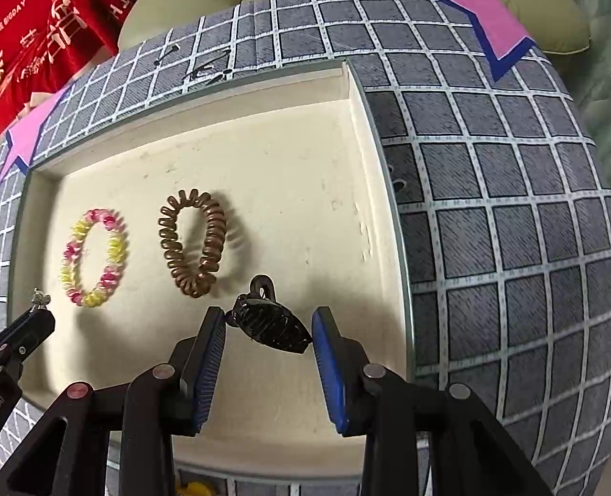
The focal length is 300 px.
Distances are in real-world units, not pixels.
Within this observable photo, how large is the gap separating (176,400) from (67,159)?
0.23 m

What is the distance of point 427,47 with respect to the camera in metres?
0.18

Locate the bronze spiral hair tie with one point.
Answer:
[194,248]

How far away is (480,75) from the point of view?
0.17 m

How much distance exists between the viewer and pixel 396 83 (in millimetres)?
171

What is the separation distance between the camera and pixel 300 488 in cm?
12.5

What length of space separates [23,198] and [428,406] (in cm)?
31.6

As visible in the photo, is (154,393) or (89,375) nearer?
(154,393)

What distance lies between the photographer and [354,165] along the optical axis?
16.0 centimetres

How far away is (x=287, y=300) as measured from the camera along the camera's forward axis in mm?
148

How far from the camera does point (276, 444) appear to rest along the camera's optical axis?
0.433 ft

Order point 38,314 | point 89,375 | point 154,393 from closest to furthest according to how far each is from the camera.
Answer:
point 154,393 < point 38,314 < point 89,375

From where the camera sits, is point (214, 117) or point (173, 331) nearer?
point (173, 331)

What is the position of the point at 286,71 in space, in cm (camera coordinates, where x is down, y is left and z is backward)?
(-10.0, 0.8, -14.6)

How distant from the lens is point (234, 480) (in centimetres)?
13.0

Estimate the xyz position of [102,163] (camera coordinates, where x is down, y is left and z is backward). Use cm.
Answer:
(-7.0, 16.5, -19.2)

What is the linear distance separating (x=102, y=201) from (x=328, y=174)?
0.550 ft

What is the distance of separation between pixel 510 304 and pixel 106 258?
25.5cm
